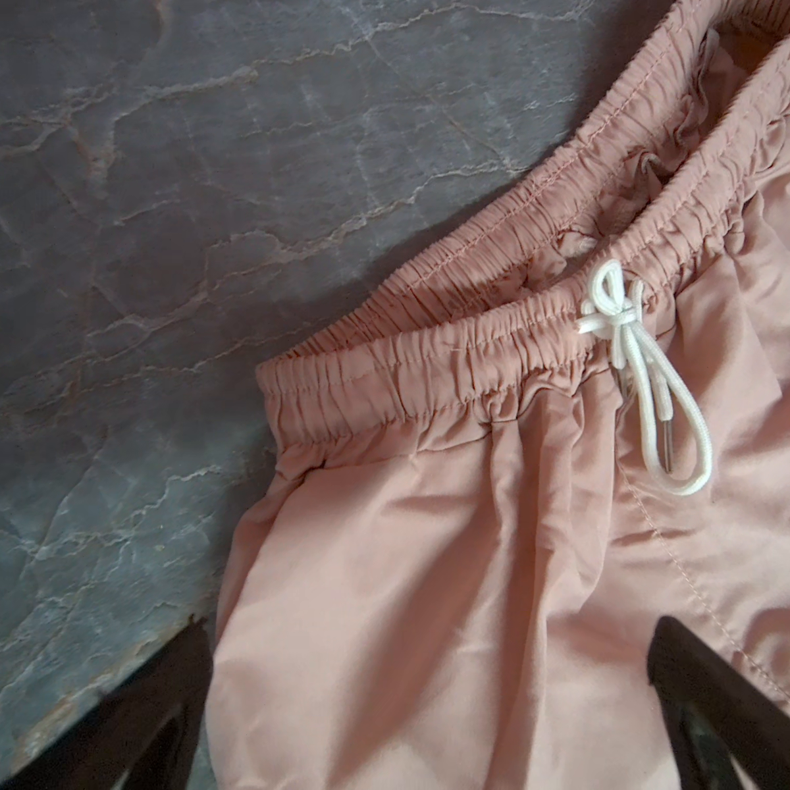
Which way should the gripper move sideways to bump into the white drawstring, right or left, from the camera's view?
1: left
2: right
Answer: 2
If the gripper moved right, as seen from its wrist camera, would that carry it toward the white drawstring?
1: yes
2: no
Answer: 1
